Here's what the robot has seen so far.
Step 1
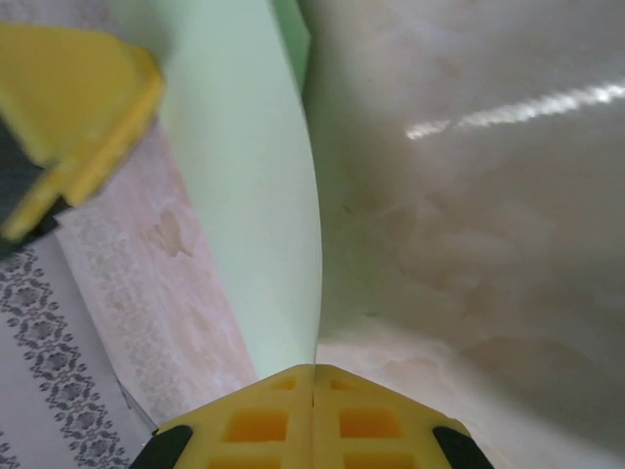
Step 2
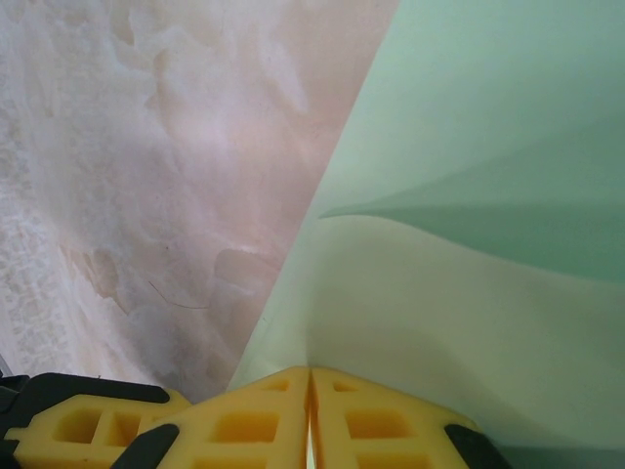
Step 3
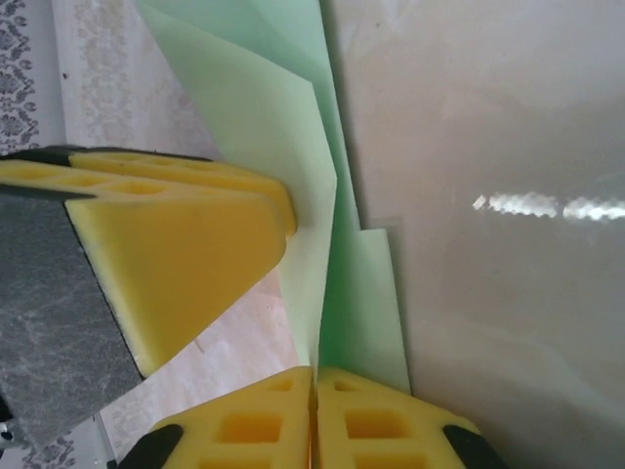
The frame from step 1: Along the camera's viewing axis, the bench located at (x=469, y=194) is 0.074 m out.
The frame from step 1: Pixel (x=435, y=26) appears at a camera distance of 0.068 m.
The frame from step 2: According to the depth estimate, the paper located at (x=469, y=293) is 0.061 m from the camera.
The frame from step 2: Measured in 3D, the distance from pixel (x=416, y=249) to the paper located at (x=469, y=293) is 0.011 m.
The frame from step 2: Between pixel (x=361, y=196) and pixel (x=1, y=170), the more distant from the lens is pixel (x=1, y=170).
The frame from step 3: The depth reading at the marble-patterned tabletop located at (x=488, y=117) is 0.062 m.
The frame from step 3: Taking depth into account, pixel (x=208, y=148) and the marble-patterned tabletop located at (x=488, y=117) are 0.113 m apart.
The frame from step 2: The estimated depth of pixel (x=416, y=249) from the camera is 0.066 m.
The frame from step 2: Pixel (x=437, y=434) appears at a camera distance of 0.060 m.
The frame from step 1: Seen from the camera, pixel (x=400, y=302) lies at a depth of 0.097 m.
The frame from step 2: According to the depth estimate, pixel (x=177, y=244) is 0.122 m from the camera.
